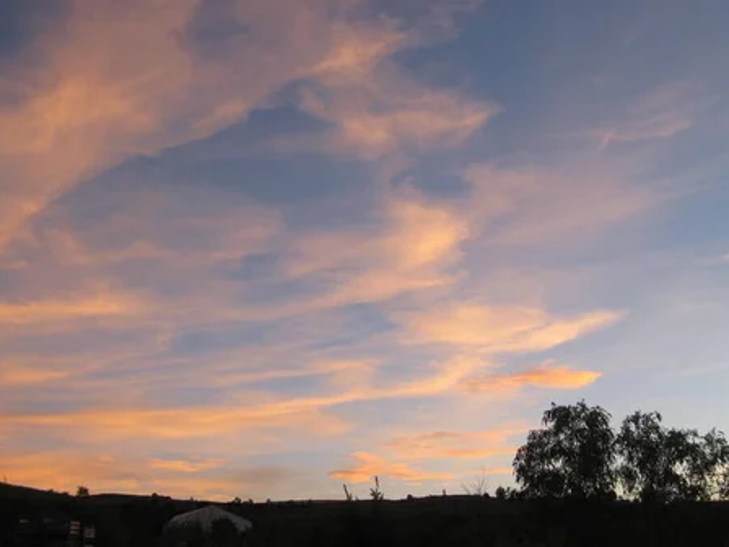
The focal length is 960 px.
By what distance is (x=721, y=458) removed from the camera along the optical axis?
48.1 m

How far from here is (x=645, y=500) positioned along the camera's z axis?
156ft

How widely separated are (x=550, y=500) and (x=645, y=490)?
16.4ft

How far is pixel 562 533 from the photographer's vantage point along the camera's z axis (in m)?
45.3

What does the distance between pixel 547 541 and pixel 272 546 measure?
12.9 metres

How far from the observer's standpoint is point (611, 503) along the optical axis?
46127mm

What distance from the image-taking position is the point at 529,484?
47.2 meters

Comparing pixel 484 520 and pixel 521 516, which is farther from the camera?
pixel 484 520

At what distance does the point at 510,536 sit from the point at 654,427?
30.2 ft

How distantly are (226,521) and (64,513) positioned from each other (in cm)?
1908

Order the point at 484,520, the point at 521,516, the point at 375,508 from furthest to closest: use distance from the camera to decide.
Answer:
the point at 484,520
the point at 521,516
the point at 375,508

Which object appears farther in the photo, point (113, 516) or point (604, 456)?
point (113, 516)

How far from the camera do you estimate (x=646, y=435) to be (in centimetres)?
4855

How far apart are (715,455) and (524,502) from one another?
32.2 ft

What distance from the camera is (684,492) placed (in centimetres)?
4782

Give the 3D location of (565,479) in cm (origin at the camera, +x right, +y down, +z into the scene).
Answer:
(973, 997, 4654)

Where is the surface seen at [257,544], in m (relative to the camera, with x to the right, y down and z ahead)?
(-4.74, 12.05, 42.81)

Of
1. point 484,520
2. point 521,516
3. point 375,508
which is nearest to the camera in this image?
point 375,508

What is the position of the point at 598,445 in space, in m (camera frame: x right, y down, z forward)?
(11.32, 8.33, 46.60)

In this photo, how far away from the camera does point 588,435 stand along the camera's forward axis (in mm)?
46570

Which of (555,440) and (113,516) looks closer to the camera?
(555,440)

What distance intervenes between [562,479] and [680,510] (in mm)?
6438

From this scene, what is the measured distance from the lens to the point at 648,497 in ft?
156
